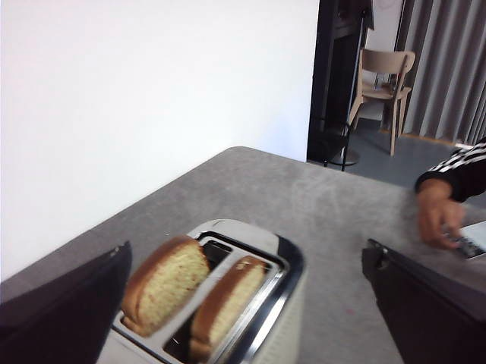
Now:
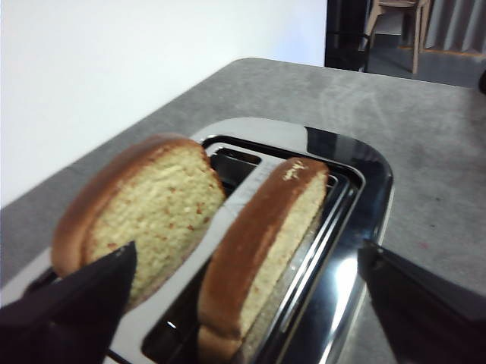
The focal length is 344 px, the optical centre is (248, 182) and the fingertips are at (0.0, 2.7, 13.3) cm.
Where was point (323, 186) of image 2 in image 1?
[261, 271]
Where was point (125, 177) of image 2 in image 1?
[160, 261]
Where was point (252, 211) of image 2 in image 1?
[221, 284]
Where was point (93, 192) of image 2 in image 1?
[145, 268]
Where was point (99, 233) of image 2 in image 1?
[146, 290]
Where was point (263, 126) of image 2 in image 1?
[236, 227]
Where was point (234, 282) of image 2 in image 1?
[209, 317]
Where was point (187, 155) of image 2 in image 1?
[191, 249]
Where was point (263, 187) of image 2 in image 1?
[228, 271]
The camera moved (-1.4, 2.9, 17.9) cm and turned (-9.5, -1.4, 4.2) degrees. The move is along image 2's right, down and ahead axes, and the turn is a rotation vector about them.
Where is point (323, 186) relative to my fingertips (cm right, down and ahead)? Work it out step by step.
Match in image 1: (261, 271)
Lens distortion: small
Without the rotation = (261, 271) rotated by (9.5, 1.4, -4.2) degrees = (273, 211)
Parallax in x = 273 - 323 = -50 px
Pixels from centre = 273 - 248 = 25 px
Depth = (focal length * move right - pixels from centre * move ahead) / parallax = (344 * (-1.4) - 25 * 17.9) / (-50) = (-481.6 - 447.5) / (-50) = -929.1 / (-50) = 18.6 cm
Right of the camera = (x - centre x) * depth / focal length = (323 - 248) * 18.6 / 344 = 4.1 cm
Down from the camera = (y - centre y) * depth / focal length = (186 - 182) * 18.6 / 344 = 0.2 cm
Offset = (right, down, depth) - fingertips = (4.1, 0.2, 18.6) - (0.0, 2.7, 13.3) = (4.1, -2.5, 5.3) cm
Between the fingers? no
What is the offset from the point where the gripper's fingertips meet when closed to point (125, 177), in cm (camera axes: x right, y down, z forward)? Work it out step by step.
Match in image 1: (160, 261)
Lens distortion: small
Without the rotation = (160, 261) rotated by (9.5, 1.4, -4.2) degrees = (175, 208)
Parallax in x = 175 - 125 = 50 px
Pixels from centre = 175 - 248 = -73 px
Depth = (focal length * move right - pixels from centre * move ahead) / parallax = (344 * (-1.4) - (-73) * 17.9) / 50 = (-481.6 - (-1306.7)) / 50 = 825.1 / 50 = 16.5 cm
Right of the camera = (x - centre x) * depth / focal length = (125 - 248) * 16.5 / 344 = -5.9 cm
Down from the camera = (y - centre y) * depth / focal length = (177 - 182) * 16.5 / 344 = -0.2 cm
Offset = (right, down, depth) - fingertips = (-5.9, -0.2, 16.5) - (0.0, 2.7, 13.3) = (-5.9, -2.9, 3.2) cm
Between the fingers? no
